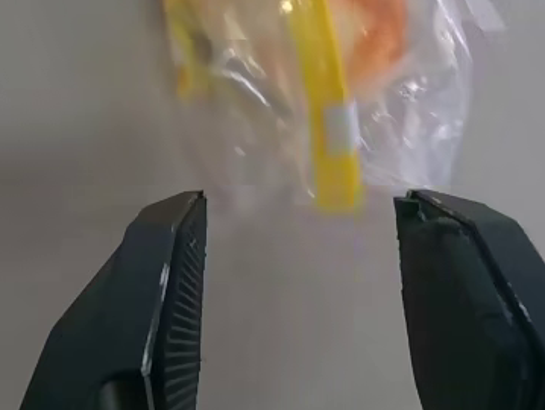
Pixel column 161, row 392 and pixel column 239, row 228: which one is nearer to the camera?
pixel column 161, row 392
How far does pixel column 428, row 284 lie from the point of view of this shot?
approximately 8.1cm
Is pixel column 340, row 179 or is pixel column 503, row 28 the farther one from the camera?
pixel column 503, row 28
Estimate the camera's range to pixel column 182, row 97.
approximately 16.1cm
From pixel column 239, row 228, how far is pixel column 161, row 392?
approximately 9.2cm
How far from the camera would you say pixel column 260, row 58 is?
approximately 14.4cm
